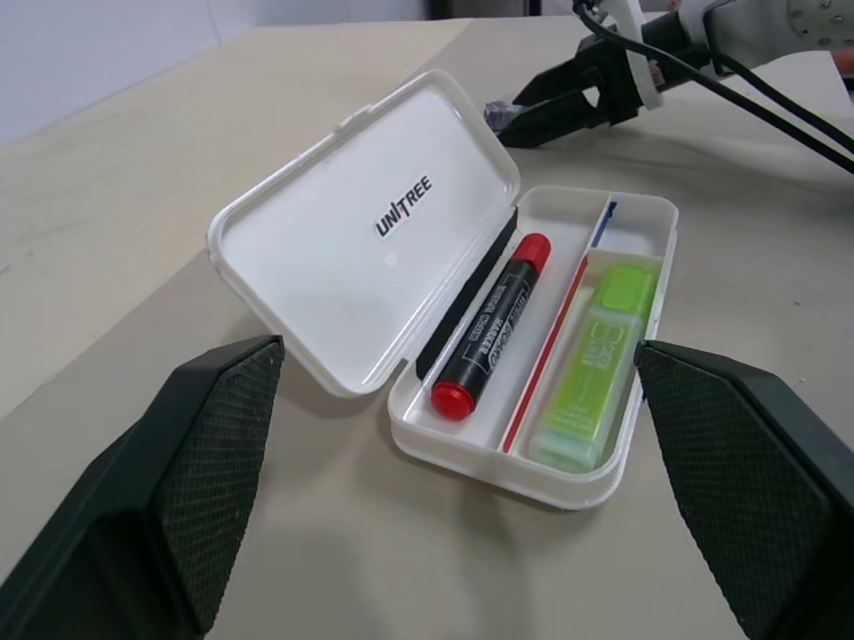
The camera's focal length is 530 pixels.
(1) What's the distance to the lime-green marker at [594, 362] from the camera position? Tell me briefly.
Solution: Its depth is about 20.6 cm.
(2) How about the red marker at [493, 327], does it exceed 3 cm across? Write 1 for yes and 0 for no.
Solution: 0
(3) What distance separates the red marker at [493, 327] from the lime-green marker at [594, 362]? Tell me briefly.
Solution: Around 4.5 cm, point to point.
